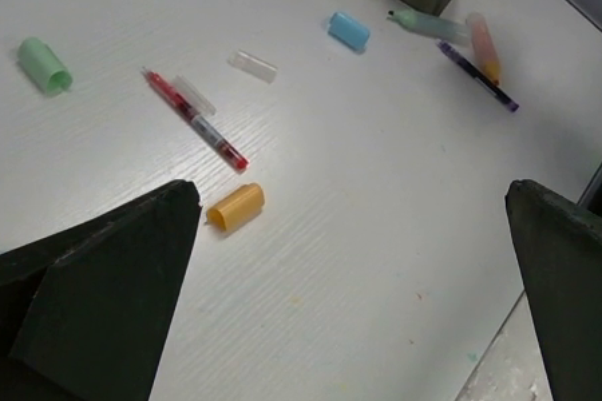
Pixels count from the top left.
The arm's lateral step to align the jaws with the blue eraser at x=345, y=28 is 1.9cm left.
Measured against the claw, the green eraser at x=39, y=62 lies left.
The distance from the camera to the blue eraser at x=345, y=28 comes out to 53.3cm.
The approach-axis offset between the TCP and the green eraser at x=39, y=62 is 20.5cm.
